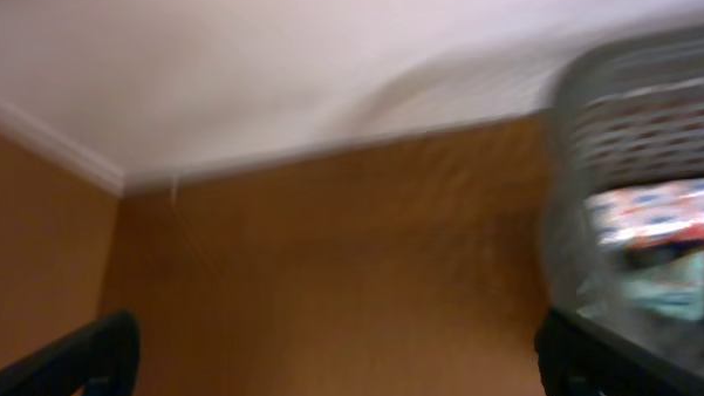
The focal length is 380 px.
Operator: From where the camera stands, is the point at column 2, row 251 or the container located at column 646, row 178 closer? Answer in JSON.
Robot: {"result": "container located at column 646, row 178"}
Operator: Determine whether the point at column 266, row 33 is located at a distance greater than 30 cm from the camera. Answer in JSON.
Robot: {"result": true}
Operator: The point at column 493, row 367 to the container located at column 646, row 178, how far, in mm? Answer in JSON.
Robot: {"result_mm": 277}
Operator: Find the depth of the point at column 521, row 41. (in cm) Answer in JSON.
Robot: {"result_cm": 44.1}
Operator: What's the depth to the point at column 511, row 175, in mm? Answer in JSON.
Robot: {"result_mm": 547}
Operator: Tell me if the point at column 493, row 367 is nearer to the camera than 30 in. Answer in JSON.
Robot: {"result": true}
